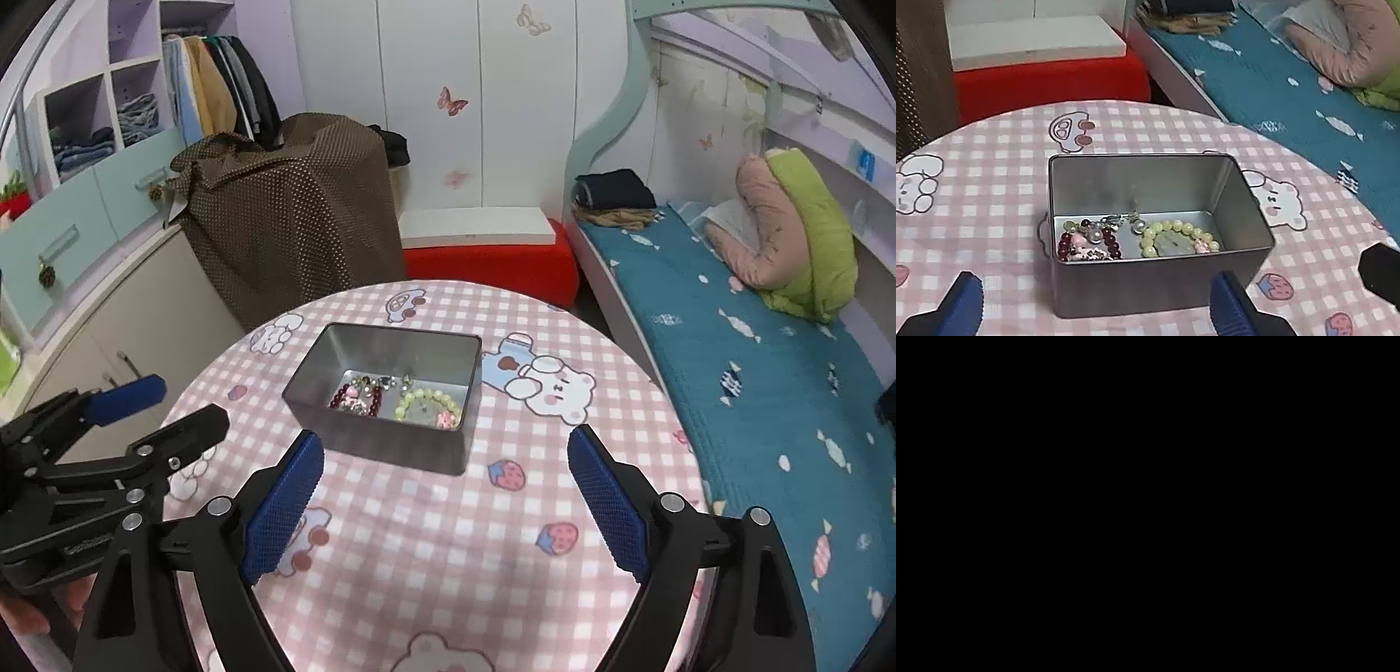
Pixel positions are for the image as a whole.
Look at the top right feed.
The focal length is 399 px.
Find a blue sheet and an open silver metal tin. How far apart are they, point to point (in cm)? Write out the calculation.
Blue sheet: at (1386, 144), depth: about 101.2 cm
Open silver metal tin: at (1148, 286), depth: about 24.3 cm
Gap in the image plane: about 88.4 cm
Depth gap = 101.2 - 24.3 = 76.9 cm
Straight-line distance = sqrt(gap in the image plane^2 + depth gap^2) = sqrt(88.4^2 + 76.9^2) = 117.2 cm
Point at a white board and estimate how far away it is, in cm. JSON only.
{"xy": [1039, 41], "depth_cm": 132.6}
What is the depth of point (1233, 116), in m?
1.03
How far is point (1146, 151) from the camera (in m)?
0.41
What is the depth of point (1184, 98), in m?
1.23
